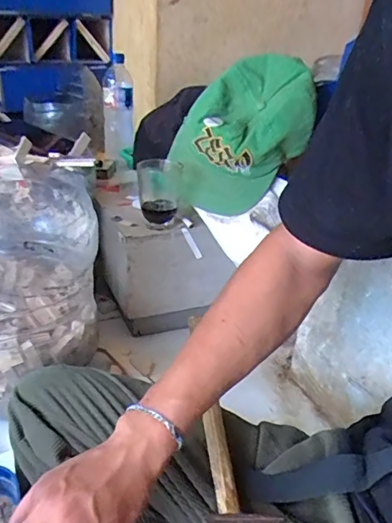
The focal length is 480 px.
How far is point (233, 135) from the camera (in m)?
0.74
